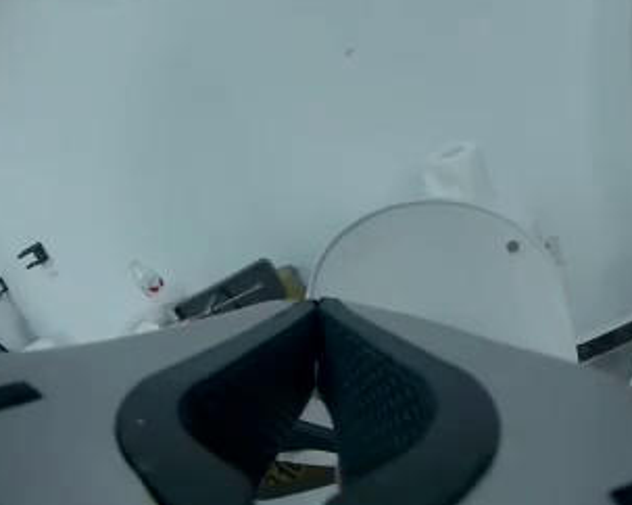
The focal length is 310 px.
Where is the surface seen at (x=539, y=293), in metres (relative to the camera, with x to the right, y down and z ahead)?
(0.285, 0.069, 0.374)

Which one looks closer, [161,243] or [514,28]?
[514,28]

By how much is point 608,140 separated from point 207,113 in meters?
0.93

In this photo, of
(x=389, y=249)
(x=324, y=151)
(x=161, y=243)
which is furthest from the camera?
(x=161, y=243)

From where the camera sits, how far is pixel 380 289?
44.8 centimetres

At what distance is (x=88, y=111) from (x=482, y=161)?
1.10 meters

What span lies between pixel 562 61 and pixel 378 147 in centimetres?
42.2

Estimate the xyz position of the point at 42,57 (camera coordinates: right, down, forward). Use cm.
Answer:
(-100.0, -60.2, 76.9)

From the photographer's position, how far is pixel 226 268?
36.97 inches

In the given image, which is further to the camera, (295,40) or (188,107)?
(188,107)

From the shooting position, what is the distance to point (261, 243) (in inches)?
33.53

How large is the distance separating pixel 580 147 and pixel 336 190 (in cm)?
54.7

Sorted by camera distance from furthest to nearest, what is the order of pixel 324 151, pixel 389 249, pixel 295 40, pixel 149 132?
pixel 149 132
pixel 324 151
pixel 295 40
pixel 389 249

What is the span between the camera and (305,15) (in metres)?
0.52

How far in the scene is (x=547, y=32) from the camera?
0.41 meters

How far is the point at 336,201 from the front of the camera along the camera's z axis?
2.382 ft

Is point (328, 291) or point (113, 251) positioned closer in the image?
point (328, 291)

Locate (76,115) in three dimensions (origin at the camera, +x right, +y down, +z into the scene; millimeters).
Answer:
(-815, -396, 841)

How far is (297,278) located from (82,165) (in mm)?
843

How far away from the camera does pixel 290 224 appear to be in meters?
0.79

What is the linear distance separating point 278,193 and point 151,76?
0.47 m

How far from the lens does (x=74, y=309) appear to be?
4.846ft

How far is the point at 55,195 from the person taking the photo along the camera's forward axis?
3.537 feet
